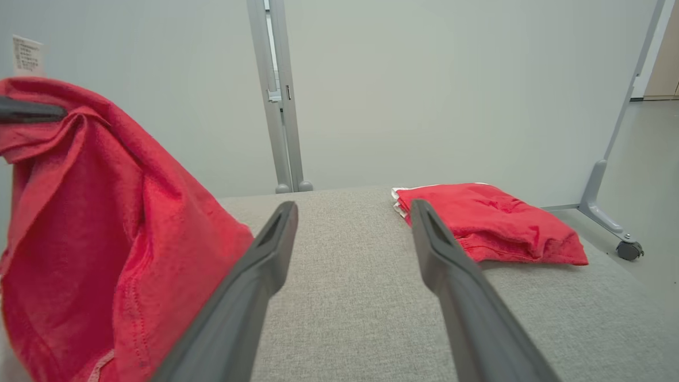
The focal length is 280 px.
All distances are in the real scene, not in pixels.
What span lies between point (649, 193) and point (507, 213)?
144.9 centimetres

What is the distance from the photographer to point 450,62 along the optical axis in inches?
27.86

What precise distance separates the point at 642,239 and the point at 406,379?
4.056 feet

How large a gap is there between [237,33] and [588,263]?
2.427 ft

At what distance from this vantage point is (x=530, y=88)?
75.2 centimetres

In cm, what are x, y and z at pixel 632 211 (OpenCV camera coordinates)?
(118.0, 8.3, 107.7)

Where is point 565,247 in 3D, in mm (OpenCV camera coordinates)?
(239, 60, 290)

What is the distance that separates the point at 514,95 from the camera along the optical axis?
0.76m

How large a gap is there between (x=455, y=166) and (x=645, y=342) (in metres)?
0.67

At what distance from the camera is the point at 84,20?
1.917 ft

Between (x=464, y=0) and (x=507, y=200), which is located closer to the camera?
(x=507, y=200)

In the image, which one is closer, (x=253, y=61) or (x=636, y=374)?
(x=636, y=374)

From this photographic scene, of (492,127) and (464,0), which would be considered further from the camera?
(492,127)

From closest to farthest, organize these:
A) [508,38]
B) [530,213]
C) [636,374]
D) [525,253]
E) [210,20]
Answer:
[636,374], [525,253], [530,213], [210,20], [508,38]

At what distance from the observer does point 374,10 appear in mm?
641

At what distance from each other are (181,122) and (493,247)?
731mm

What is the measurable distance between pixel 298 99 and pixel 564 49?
71.6cm

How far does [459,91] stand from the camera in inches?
29.23

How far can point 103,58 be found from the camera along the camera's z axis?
0.62 meters

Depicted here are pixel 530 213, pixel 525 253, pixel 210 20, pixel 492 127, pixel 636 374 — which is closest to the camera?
pixel 636 374

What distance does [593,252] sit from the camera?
317mm

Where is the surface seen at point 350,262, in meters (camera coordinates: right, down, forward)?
(0.013, 0.078, 0.308)

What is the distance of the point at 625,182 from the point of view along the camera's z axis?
1.21 metres
